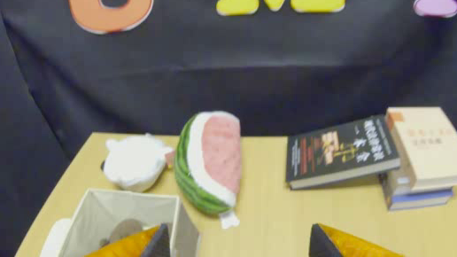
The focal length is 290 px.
If the image is split into two equal columns numbered 0 and 1 from the right, which holds the storage box at column 108, row 206, column 0 or column 1?
column 1
Is the strip of image to the left of the storage box at column 108, row 206 wider than the strip to its right?
no
